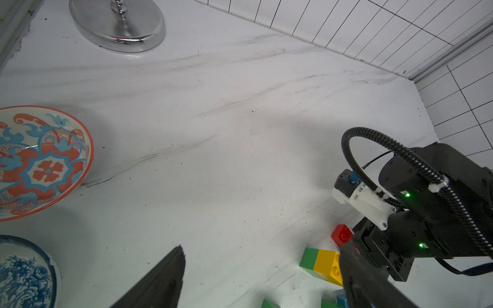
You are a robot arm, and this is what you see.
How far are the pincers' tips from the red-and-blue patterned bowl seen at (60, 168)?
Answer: Around 0.283 m.
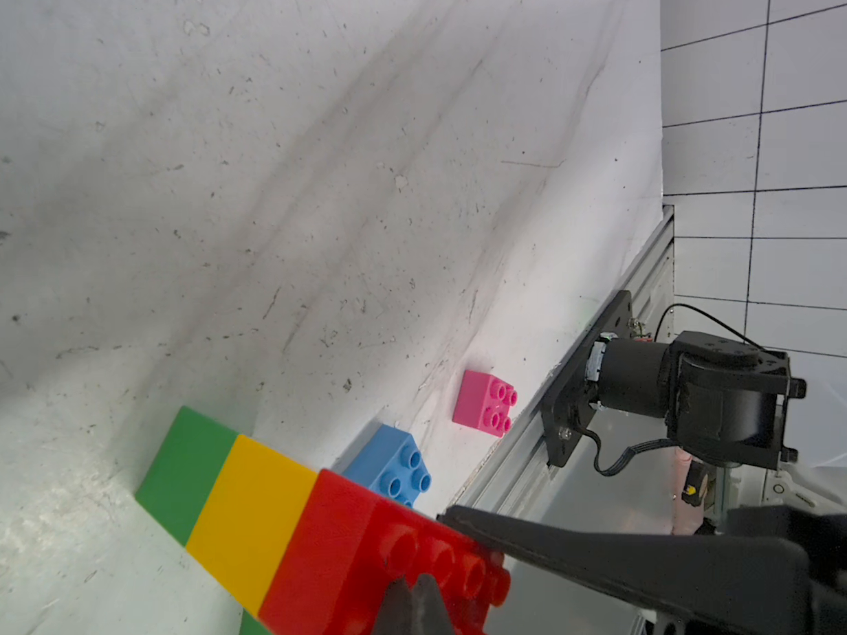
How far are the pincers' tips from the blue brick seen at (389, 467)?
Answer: Around 0.122 m.
